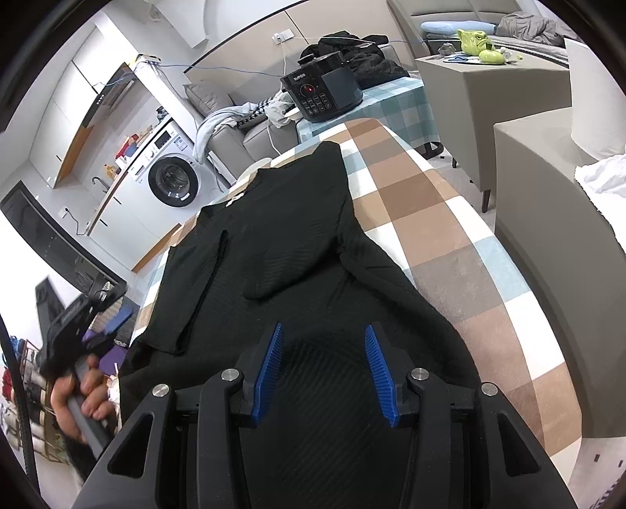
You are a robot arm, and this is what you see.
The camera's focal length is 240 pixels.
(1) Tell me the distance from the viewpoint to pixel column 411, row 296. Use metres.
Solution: 0.164 metres
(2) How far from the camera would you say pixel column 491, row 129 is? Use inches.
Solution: 16.3 inches
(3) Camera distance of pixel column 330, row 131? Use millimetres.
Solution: 476 millimetres
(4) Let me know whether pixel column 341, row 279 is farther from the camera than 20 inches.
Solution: no
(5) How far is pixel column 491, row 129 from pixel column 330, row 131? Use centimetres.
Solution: 41.2 centimetres
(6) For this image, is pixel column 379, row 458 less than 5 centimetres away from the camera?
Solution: no
